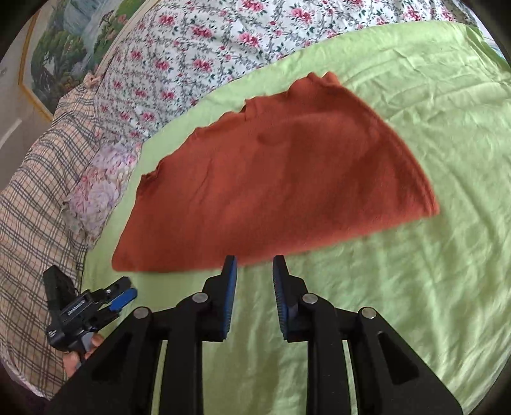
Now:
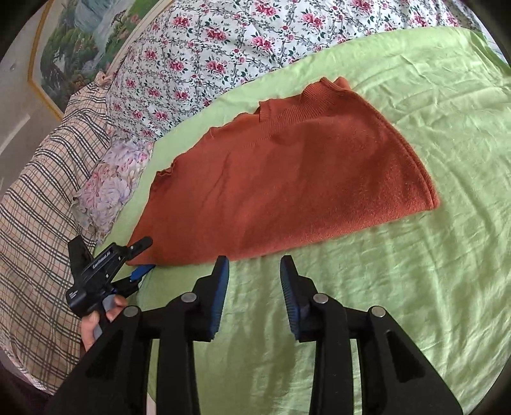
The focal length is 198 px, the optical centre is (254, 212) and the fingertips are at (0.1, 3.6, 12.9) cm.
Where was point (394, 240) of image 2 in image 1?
[387, 251]
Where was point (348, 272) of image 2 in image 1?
[336, 287]
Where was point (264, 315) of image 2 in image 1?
[247, 327]
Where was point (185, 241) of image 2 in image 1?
[172, 247]
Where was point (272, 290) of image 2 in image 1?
[255, 302]
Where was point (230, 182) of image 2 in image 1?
[215, 184]
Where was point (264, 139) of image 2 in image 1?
[250, 139]
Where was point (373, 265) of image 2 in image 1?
[363, 279]
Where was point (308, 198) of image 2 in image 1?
[296, 201]
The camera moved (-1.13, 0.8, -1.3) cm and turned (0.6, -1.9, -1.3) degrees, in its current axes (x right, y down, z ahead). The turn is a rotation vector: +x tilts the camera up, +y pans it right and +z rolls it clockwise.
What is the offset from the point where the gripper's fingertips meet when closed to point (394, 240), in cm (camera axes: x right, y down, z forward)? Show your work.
In image 1: (387, 251)
Lens distortion: too large to triangulate
Estimated depth ~ 11.7 cm
Right of the camera ~ 10.2 cm
Down from the camera ~ 2.1 cm
From the fingertips = (right, down, depth) - fingertips = (10.2, 2.1, 11.7) - (0.1, 3.6, 12.9) = (10.1, -1.5, -1.2) cm
Between the fingers? no
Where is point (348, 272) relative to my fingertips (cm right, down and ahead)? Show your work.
In image 1: (336, 287)
Lens distortion: large, but it has little effect on this depth
Without the rotation = (336, 287) rotated by (-0.6, 1.9, 1.3) degrees = (342, 292)
Disparity in y = 292 - 272 = 20 px
Pixels from centre = 292 - 212 = 80 px
Depth = (focal length * move down - pixels from centre * move ahead) / disparity = (198 * 0.8 - 80 * (-1.3)) / 20 = (158.4 - (-104)) / 20 = 262.4 / 20 = 13.1 cm
Right of the camera ~ 7.0 cm
Down from the camera ~ 4.5 cm
From the fingertips = (right, down, depth) - fingertips = (7.0, 4.5, 13.1) - (0.1, 3.6, 12.9) = (6.9, 0.9, 0.2) cm
Between the fingers? no
